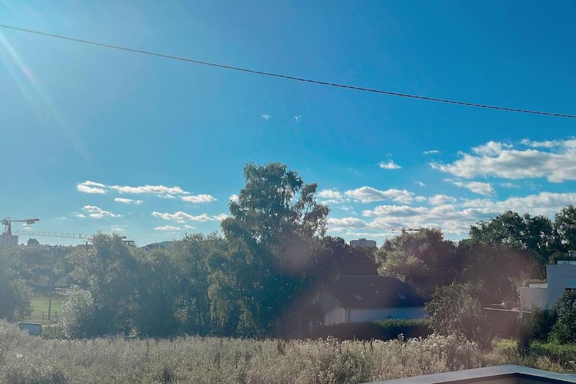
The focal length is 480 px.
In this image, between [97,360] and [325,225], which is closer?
[97,360]

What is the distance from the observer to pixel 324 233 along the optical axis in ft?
93.7

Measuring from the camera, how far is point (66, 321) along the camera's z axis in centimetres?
3117

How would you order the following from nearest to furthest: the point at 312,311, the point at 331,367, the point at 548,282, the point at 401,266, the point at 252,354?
the point at 331,367 < the point at 252,354 < the point at 548,282 < the point at 312,311 < the point at 401,266

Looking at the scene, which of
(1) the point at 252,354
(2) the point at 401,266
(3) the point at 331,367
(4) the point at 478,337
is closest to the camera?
(3) the point at 331,367

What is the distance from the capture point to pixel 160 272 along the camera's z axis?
1363 inches

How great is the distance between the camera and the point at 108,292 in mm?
32344

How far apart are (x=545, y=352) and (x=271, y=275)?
1751cm

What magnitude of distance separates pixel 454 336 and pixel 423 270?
31949mm

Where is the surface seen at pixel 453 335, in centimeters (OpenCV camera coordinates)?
(376, 326, 1100)

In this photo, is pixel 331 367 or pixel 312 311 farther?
pixel 312 311

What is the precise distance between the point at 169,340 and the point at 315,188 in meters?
14.6

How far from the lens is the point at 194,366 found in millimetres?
8789

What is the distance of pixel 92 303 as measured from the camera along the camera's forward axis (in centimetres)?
3153

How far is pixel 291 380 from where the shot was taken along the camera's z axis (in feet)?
23.9

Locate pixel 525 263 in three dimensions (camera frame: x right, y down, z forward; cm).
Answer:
(2139, 648, 4362)

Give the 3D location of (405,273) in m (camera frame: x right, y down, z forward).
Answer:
(9.94, 6.92, 41.09)

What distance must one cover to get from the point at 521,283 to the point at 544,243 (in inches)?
655

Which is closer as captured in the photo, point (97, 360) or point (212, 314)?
point (97, 360)

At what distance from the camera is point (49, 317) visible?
124 feet

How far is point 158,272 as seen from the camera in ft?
113

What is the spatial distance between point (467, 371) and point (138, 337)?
2832cm

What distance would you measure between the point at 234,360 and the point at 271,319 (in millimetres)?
17887
